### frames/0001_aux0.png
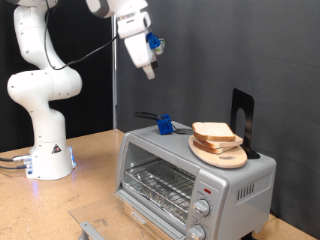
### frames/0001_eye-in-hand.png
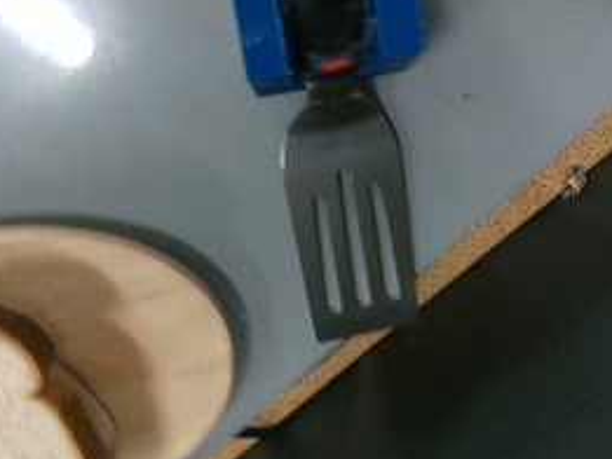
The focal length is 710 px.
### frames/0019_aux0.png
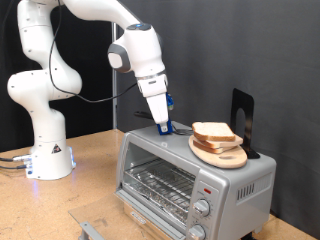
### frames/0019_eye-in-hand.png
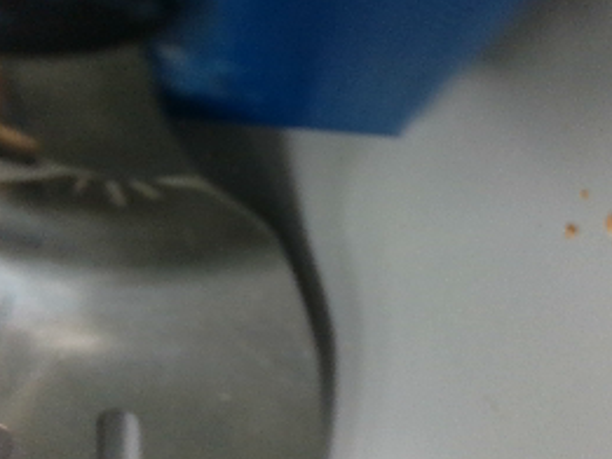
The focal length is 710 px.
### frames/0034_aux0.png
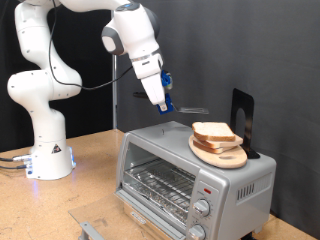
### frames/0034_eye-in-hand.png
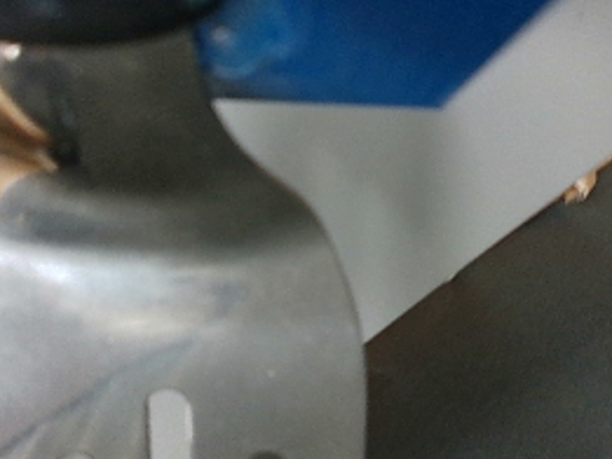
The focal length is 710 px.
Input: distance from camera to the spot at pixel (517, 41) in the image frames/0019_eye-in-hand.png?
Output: 70 millimetres
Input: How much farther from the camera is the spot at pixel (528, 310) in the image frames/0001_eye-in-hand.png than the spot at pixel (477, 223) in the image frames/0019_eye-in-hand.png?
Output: 387 millimetres
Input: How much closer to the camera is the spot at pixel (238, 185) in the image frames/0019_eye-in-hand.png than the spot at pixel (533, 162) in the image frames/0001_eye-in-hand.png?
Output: 185 millimetres
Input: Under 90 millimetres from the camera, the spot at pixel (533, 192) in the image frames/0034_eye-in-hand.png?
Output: no
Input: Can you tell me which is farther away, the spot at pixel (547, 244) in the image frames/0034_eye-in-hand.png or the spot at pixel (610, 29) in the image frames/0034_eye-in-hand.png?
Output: the spot at pixel (547, 244) in the image frames/0034_eye-in-hand.png
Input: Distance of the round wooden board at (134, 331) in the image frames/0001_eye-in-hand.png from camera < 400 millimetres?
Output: yes
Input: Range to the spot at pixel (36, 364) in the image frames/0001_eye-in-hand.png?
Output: 205 millimetres
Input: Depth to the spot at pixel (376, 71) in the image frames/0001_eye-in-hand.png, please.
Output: 217 millimetres
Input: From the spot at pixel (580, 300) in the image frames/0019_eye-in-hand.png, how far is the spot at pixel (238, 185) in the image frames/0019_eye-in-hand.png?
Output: 39 millimetres
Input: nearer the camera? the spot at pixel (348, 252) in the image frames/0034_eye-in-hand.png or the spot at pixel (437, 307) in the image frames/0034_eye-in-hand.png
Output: the spot at pixel (348, 252) in the image frames/0034_eye-in-hand.png
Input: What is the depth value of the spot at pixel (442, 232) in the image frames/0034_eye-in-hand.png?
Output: 154 millimetres
